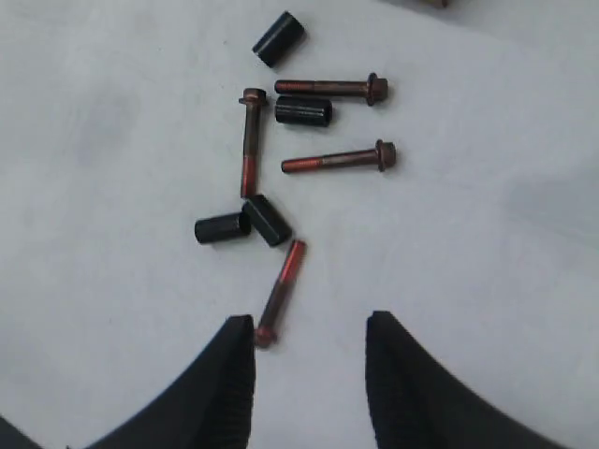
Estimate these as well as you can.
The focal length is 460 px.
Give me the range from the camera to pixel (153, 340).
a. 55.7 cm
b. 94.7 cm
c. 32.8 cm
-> c. 32.8 cm
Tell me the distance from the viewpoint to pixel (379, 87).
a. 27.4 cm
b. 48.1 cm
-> a. 27.4 cm
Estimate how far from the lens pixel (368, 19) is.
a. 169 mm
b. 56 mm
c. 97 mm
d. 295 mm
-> d. 295 mm
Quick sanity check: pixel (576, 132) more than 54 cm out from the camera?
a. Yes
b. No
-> b. No
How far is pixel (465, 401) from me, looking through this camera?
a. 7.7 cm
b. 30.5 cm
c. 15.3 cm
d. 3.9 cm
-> a. 7.7 cm
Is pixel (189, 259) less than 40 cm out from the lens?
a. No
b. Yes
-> b. Yes
